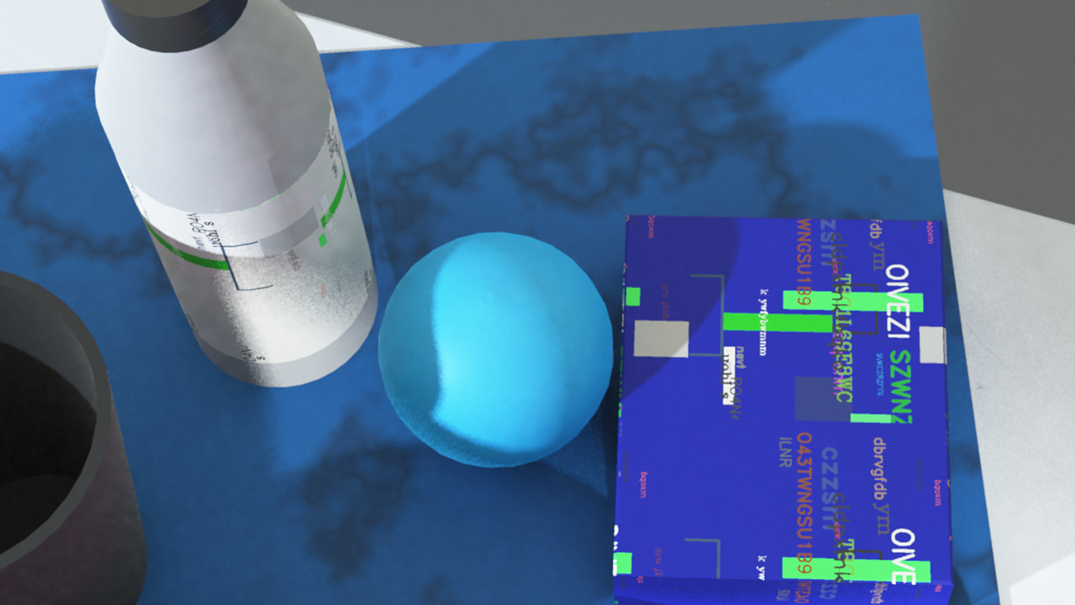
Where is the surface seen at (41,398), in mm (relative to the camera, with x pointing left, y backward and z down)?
(116, -540, 22)

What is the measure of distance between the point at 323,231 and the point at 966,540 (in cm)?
17.2

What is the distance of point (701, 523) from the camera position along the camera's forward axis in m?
0.54

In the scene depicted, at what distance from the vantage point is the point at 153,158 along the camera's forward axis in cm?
48.6

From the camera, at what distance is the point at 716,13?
1612 millimetres

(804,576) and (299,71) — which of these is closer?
(299,71)

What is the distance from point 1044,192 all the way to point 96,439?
1.15 metres

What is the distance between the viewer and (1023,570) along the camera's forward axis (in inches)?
21.90

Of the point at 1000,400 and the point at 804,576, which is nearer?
the point at 804,576

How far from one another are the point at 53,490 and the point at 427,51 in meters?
0.16

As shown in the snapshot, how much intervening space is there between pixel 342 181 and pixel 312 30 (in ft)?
0.38

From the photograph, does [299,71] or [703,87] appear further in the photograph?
[703,87]

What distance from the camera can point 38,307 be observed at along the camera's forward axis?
49.9 centimetres

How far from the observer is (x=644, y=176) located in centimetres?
60.7

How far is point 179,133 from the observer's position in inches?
18.85

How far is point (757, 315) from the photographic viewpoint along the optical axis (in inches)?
21.95

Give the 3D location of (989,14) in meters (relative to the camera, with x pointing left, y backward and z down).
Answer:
(-0.314, -1.600, -0.200)
